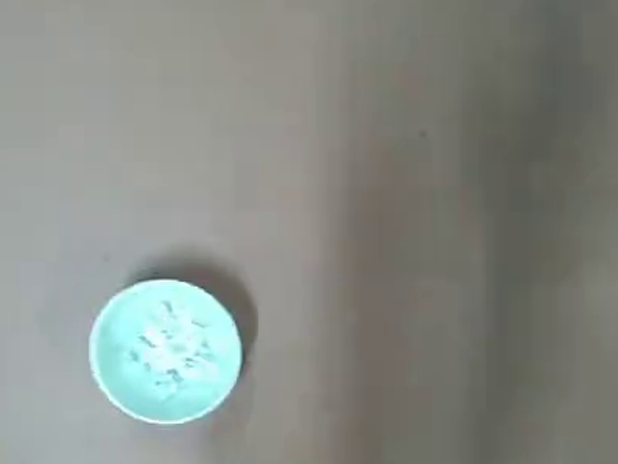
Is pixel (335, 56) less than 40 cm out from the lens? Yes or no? No
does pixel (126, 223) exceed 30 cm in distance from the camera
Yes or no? Yes
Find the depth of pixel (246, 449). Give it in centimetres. The depth is 59.7 cm.
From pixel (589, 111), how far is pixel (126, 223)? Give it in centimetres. Approximately 46.9 cm.
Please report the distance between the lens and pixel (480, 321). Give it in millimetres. It's 619 mm away.
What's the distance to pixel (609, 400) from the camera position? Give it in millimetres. 639 mm.
